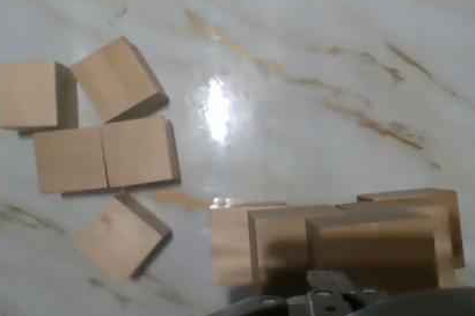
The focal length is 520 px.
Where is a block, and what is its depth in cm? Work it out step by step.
Location: (116, 75)
Opposite edges: (91, 101), (149, 66)
Apparent size = sqrt((149 - 91)**2 + (101 - 66)**2) = 68 px
Actual size ~ 5.1 cm
Distance = focal length * actual size / apparent size = 520 * 5.1 / 68 = 39.0 cm
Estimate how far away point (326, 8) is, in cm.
44.3
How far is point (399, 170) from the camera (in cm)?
44.3
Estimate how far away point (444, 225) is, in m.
0.38
